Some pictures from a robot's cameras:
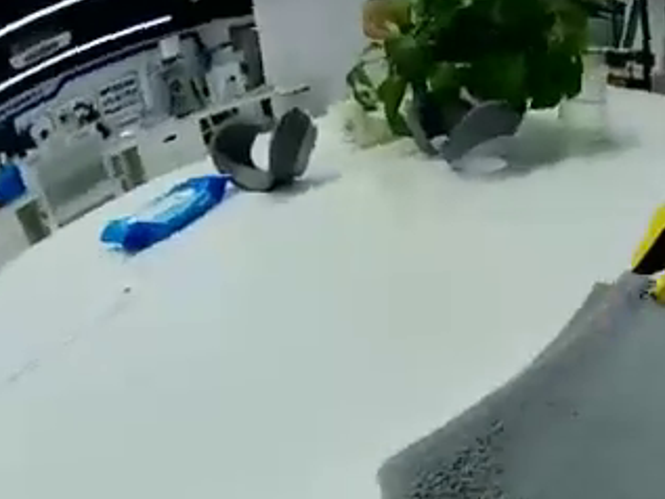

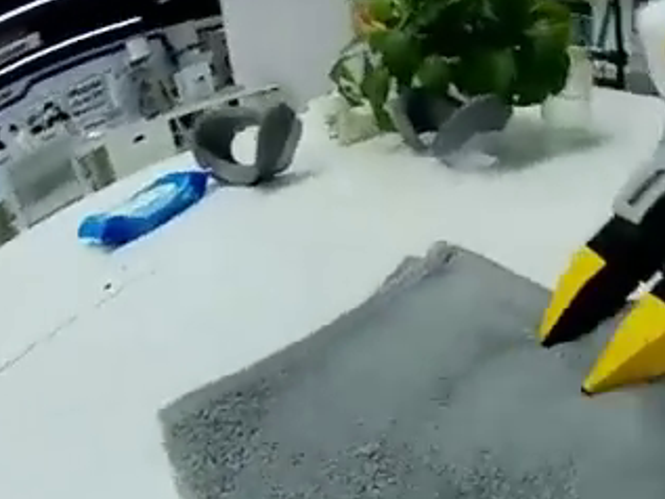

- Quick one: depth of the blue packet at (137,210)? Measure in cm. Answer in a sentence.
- It's roughly 51.4 cm from the lens.
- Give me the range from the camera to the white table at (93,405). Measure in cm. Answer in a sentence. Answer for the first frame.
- It's roughly 27.4 cm from the lens.
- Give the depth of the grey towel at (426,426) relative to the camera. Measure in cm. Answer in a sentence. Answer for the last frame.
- It's about 13.7 cm away.
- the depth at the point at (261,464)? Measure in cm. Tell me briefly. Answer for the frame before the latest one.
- Roughly 19.2 cm.
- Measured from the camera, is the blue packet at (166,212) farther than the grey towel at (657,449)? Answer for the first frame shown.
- yes
